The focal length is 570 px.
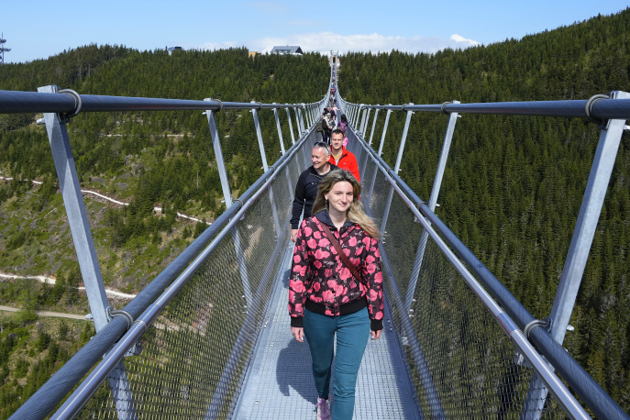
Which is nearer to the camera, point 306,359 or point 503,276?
point 306,359

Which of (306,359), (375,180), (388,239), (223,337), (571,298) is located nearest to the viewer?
(571,298)

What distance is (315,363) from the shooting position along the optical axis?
292 centimetres

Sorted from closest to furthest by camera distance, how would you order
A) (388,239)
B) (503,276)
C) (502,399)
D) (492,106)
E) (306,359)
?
(502,399) < (492,106) < (306,359) < (388,239) < (503,276)

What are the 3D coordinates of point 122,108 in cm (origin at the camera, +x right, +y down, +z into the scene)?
(-69, -37, 209)

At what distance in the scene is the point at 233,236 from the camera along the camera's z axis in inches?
134

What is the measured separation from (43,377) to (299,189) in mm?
70690

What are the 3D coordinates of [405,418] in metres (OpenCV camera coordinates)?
(0.50, 1.15, 3.13)

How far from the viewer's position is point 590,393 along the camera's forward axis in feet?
3.42

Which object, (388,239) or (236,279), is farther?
(388,239)

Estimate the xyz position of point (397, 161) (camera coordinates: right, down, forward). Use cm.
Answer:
(82, -48, 569)

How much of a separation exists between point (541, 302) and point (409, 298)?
222 feet

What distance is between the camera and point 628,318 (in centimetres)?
7288

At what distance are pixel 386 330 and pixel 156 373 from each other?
103 inches

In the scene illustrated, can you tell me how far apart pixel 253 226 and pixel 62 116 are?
2.63 metres

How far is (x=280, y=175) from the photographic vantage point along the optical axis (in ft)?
20.0

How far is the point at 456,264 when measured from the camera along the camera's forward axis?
7.56ft

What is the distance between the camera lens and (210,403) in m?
2.69

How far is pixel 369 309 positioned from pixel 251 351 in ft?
4.43

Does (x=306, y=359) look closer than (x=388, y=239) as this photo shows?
Yes

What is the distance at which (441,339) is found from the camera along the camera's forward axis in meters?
2.80

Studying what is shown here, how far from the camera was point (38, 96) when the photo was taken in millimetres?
1392

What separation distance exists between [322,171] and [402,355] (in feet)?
4.88
